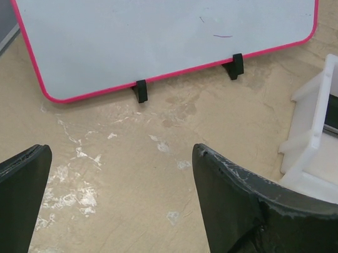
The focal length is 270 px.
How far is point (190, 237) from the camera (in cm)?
33.3
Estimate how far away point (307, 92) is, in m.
0.376
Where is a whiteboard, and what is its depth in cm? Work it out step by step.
Position in the image: (165, 9)
Edge pixels: (21, 28), (315, 28)
Apparent size = 315 - 21 = 294 px
Physical size: about 42.1 cm
Distance from the camera = focal length * physical size / apparent size = 270 * 42.1 / 294 = 38.7 cm
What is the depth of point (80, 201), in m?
0.343
